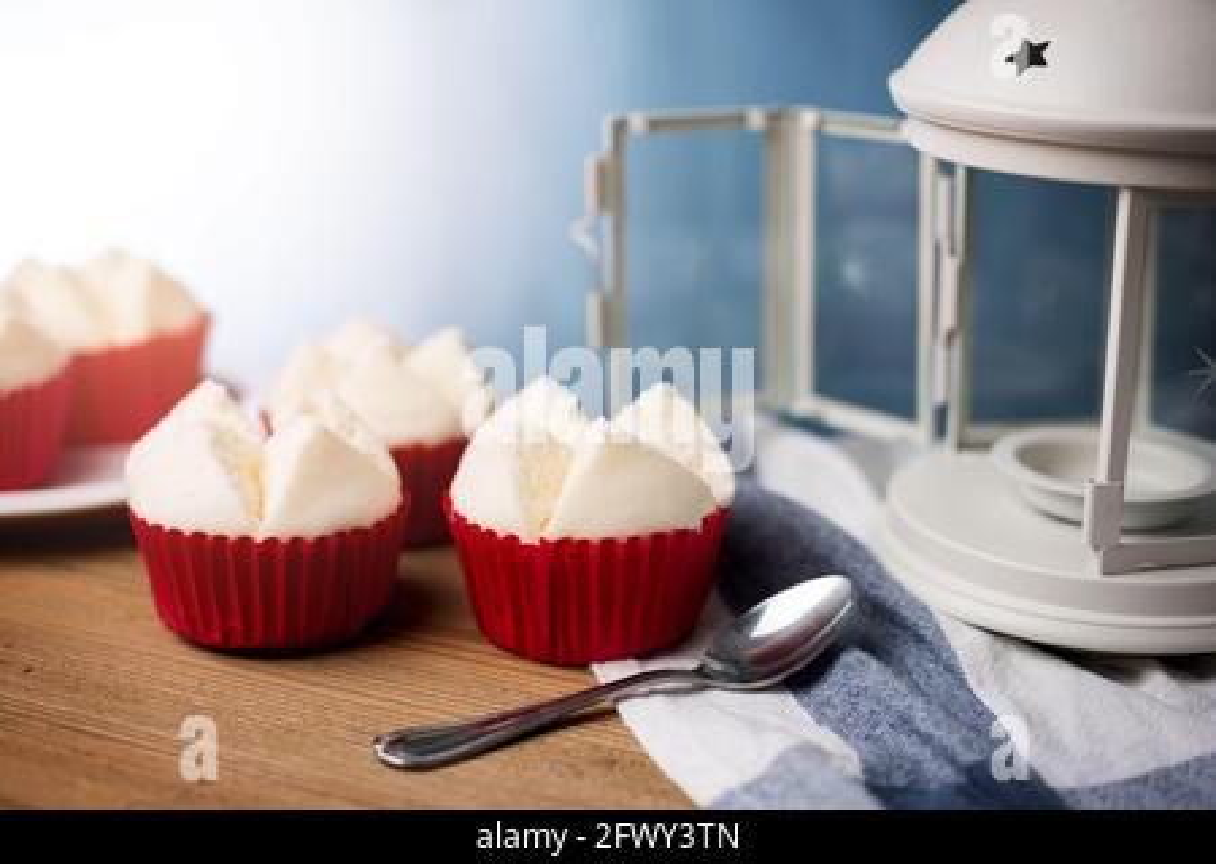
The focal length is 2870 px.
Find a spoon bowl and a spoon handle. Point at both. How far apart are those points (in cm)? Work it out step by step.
Spoon bowl: at (779, 633), depth ~ 70.4 cm
Spoon handle: at (509, 722), depth ~ 67.3 cm
Difference in the image plane ~ 6.8 cm
Depth difference = 70.4 - 67.3 = 3.1 cm
Total distance = sqrt(difference in the image plane**2 + depth difference**2) = sqrt(6.8**2 + 3.1**2) = 7.5 cm
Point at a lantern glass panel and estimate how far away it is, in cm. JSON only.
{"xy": [866, 274], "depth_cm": 84.0}
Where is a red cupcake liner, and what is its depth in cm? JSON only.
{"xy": [271, 584], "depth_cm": 70.7}
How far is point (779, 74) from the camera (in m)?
0.885
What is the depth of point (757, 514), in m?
0.775
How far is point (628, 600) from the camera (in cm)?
70.6
